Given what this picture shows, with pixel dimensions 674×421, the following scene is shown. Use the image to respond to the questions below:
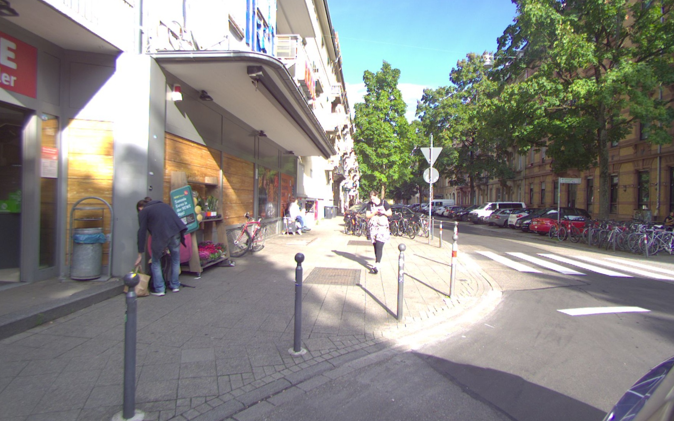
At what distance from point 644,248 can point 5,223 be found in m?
17.6

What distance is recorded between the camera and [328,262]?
28.3 feet

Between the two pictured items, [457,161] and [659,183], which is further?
[457,161]

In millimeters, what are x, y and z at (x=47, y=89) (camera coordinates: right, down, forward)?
(-4129, -1657, 5356)

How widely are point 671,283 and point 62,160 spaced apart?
11.3m

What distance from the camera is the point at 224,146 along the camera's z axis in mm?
9150

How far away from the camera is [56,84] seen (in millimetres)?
5508

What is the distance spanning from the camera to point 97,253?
5523 millimetres

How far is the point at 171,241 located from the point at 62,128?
7.83 ft

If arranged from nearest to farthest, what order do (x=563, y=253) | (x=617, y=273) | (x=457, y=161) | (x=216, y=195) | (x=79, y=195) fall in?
(x=79, y=195), (x=216, y=195), (x=617, y=273), (x=563, y=253), (x=457, y=161)

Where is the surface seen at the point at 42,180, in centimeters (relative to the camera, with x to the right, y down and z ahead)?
(-412, -41, 530)

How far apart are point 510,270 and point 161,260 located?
7275mm

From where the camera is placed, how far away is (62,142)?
5.64m

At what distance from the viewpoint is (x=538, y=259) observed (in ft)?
35.8

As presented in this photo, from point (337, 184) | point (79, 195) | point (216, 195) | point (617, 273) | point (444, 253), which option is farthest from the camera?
point (337, 184)

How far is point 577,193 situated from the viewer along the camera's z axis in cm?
3159

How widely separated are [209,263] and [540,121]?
19119 mm

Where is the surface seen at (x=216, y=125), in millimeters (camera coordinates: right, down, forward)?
(-2744, -1872, 8652)

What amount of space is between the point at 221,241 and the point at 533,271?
698cm

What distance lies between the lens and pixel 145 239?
531cm

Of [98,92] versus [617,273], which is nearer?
[98,92]

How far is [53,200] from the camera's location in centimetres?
571

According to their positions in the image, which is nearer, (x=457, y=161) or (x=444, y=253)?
(x=444, y=253)
